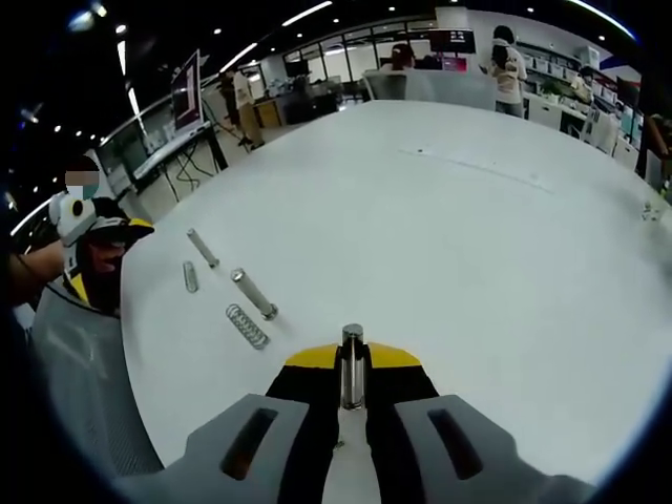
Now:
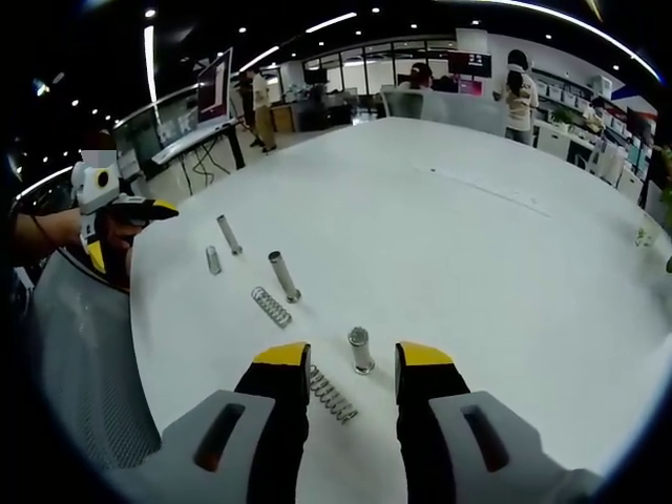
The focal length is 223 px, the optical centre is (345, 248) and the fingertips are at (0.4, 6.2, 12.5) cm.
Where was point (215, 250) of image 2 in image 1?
[192, 265]
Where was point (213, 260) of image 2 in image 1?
[190, 277]
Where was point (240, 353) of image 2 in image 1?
[221, 378]
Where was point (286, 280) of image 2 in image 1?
[257, 297]
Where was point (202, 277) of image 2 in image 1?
[181, 295]
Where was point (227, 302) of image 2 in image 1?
[206, 321]
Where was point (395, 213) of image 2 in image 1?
[382, 203]
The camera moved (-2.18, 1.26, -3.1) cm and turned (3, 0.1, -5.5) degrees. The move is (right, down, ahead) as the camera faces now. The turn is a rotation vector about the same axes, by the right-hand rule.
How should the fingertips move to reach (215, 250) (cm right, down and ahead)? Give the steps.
In image 1: (192, 265)
Lens distortion: too large to triangulate
Depth ≈ 28.1 cm
Right of the camera ≈ -18.6 cm
Down from the camera ≈ 0.3 cm
From the fingertips = (right, down, depth) - fingertips = (-18.6, 0.3, 28.1) - (0.4, 6.2, 12.5) = (-19.0, -5.9, 15.6) cm
If I closed now, would that point be between the fingertips? no
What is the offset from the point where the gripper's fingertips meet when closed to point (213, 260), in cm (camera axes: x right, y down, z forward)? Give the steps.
In image 1: (190, 277)
Lens distortion: too large to triangulate
Depth ≈ 26.2 cm
Right of the camera ≈ -17.7 cm
Down from the camera ≈ 1.7 cm
From the fingertips = (right, down, depth) - fingertips = (-17.7, 1.7, 26.2) - (0.4, 6.2, 12.5) = (-18.1, -4.5, 13.7) cm
If I closed now, would that point be between the fingertips? no
